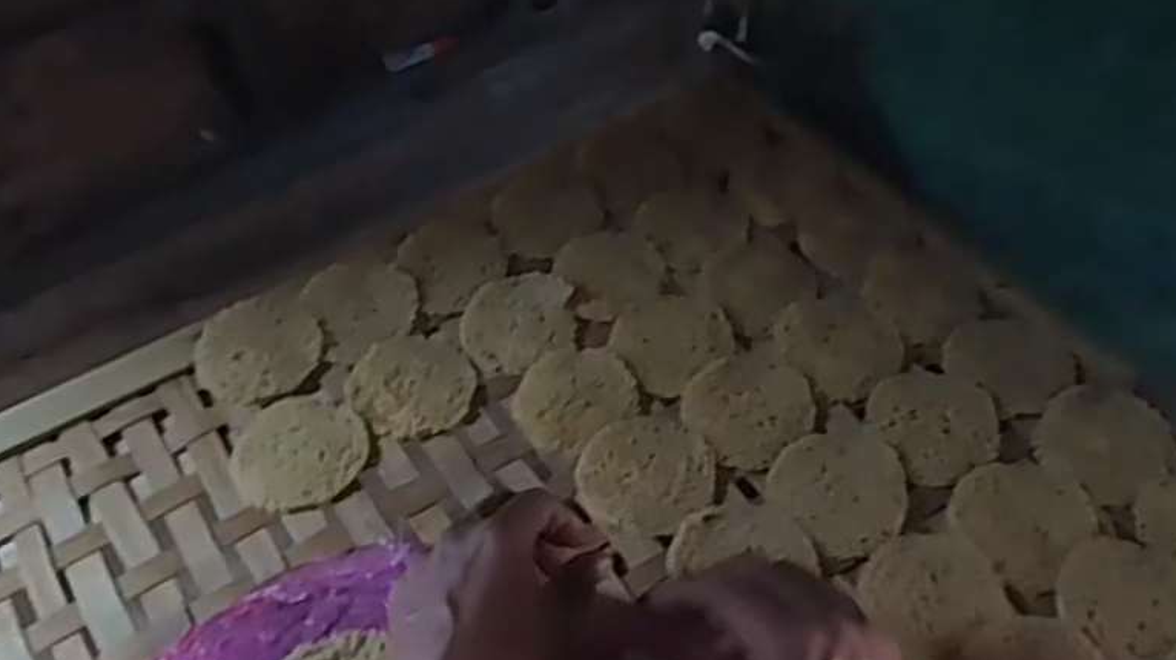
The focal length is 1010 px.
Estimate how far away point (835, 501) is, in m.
0.594
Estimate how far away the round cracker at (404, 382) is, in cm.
65.2
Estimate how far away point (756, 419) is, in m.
0.627
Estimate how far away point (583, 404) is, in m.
0.637
